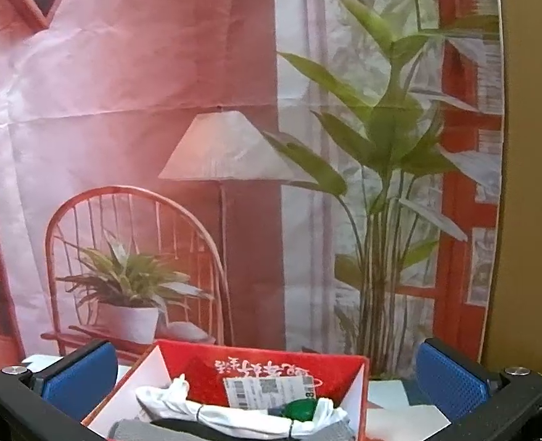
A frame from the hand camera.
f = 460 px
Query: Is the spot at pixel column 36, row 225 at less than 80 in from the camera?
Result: Yes
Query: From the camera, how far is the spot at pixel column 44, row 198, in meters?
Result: 0.897 m
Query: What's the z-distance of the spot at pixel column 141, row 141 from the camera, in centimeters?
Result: 83.2 cm
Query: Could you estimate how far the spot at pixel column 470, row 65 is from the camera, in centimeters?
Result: 70.3 cm
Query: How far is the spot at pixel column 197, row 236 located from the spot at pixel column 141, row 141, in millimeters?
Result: 209 mm
